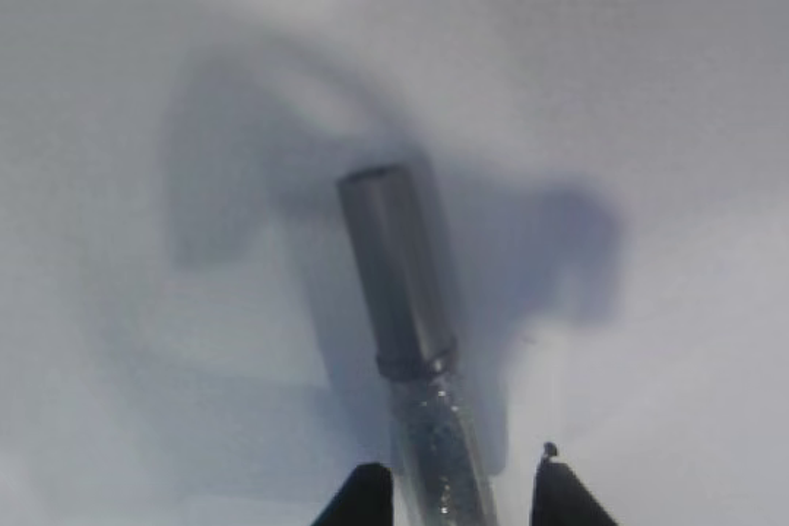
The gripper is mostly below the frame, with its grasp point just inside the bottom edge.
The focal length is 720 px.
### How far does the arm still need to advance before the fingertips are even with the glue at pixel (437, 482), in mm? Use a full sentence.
The forward offset of the glue at pixel (437, 482) from the gripper's fingertips along the approach axis is 9 mm.

